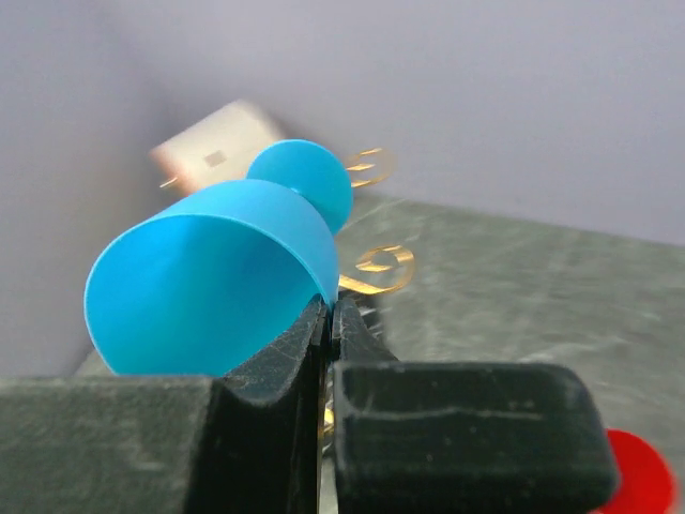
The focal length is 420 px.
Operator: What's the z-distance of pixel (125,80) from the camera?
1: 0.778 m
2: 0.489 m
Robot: 1
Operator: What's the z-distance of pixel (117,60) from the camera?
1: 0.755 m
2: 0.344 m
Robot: 1
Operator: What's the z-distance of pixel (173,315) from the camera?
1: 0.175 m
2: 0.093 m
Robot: 1
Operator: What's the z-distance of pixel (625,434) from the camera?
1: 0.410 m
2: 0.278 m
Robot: 1
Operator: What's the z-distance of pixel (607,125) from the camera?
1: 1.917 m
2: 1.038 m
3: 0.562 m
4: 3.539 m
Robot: 3
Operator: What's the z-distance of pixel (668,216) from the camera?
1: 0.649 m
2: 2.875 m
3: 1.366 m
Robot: 1
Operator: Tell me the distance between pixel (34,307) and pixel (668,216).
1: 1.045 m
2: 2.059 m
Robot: 1
